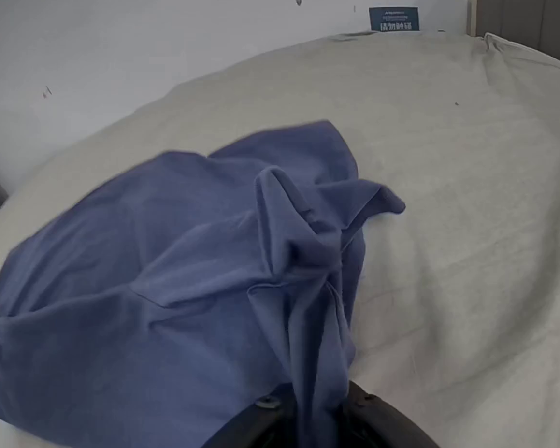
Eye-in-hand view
The estimated depth of point (407, 345) from the camera is 0.137 m.
Point (103, 166) is at a depth of 0.483 m.
The camera is separated from point (268, 413) by 0.074 m.
Point (231, 179) appears at a camera distance of 0.264 m.
The camera is separated from point (213, 77) by 0.733 m.
Along the camera's viewing axis, point (391, 139) is 0.270 m out.
